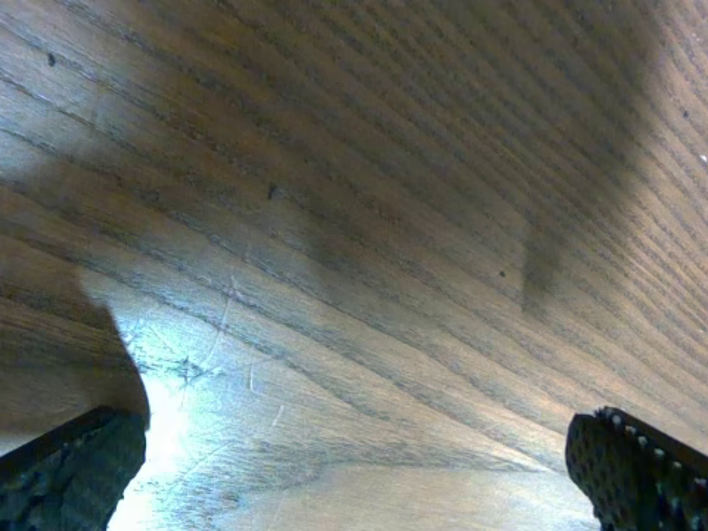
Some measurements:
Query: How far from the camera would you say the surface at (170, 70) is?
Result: I'd estimate 7.8 centimetres.
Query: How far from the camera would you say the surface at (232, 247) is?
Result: I'd estimate 9.2 centimetres.
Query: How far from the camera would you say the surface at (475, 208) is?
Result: I'd estimate 10.7 centimetres.
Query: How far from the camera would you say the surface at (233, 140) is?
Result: I'd estimate 8.5 centimetres.
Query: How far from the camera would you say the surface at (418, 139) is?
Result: I'd estimate 9.6 centimetres.
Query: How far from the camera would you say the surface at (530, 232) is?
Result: I'd estimate 11.4 centimetres.
